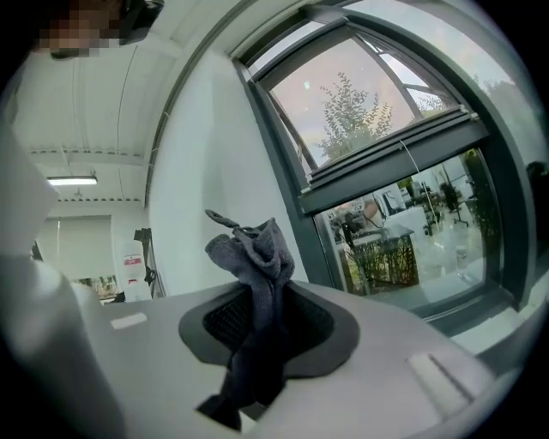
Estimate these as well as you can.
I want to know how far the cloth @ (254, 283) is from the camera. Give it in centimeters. That's 8.7cm.
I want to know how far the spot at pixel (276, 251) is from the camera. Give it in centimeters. That's 9.4cm.
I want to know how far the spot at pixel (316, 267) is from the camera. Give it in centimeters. That's 41.7cm.
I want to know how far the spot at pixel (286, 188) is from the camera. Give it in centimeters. That's 44.4cm.
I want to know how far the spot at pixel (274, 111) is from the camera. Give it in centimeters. That's 52.7cm.
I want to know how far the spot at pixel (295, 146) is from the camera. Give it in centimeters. That's 48.3cm.
